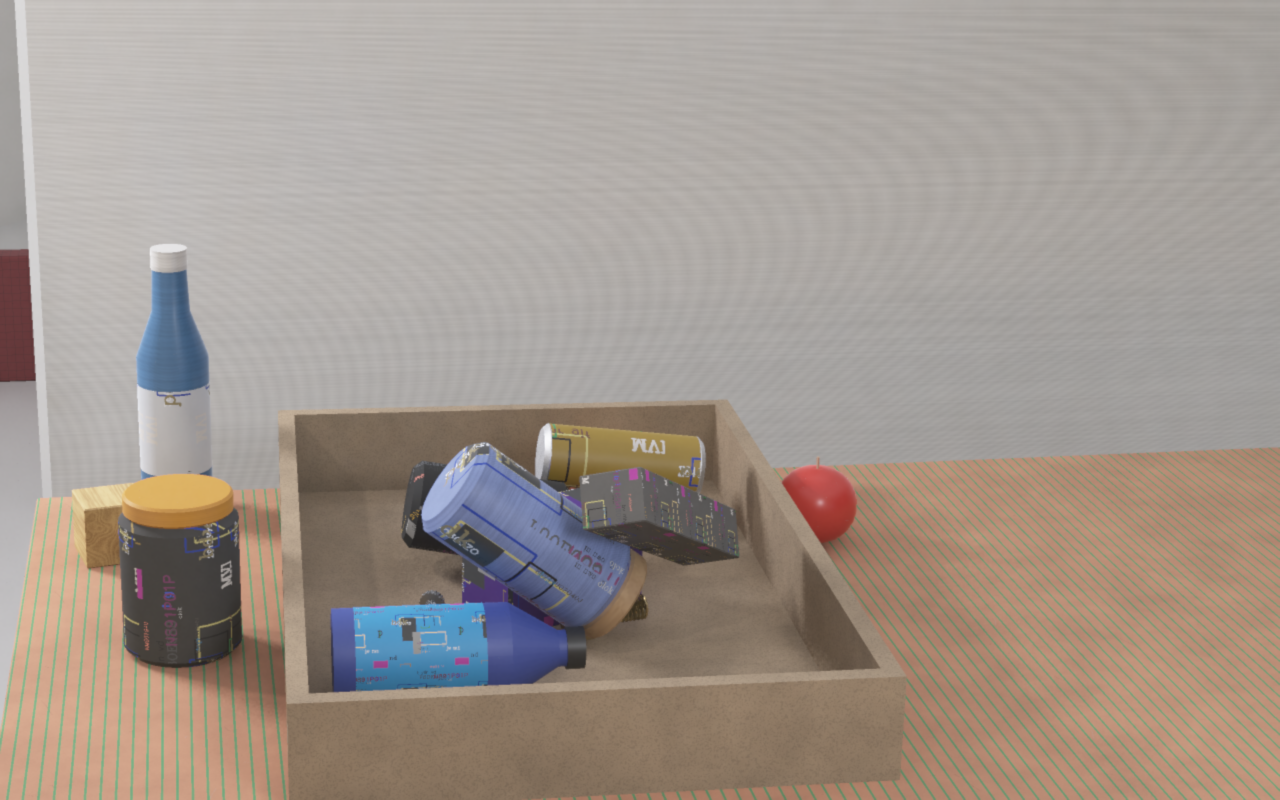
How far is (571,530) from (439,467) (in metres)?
0.242

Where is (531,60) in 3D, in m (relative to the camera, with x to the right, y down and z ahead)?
(-0.110, -0.344, 2.301)

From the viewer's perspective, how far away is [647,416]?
2026 millimetres

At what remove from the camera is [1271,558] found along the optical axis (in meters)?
1.912

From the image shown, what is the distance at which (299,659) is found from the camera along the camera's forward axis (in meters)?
1.484

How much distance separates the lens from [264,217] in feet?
7.535

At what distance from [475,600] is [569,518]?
0.174 meters

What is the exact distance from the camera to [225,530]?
163.1 centimetres

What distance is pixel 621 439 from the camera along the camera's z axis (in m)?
1.857

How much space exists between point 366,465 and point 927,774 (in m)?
0.675

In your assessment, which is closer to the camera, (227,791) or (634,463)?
(227,791)

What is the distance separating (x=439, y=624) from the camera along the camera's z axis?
1.566 meters

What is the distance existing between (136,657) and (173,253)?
1.250 feet

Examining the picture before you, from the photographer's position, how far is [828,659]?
1636 mm

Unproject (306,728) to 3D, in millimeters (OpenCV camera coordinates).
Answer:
(-209, 206, 1427)

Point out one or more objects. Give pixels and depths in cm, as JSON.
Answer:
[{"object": "can", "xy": [617, 452], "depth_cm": 184.9}, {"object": "box", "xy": [658, 516], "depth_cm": 156.0}]

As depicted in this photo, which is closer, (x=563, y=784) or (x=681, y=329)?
(x=563, y=784)

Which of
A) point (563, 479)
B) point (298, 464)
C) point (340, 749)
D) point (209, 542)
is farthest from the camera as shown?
point (298, 464)
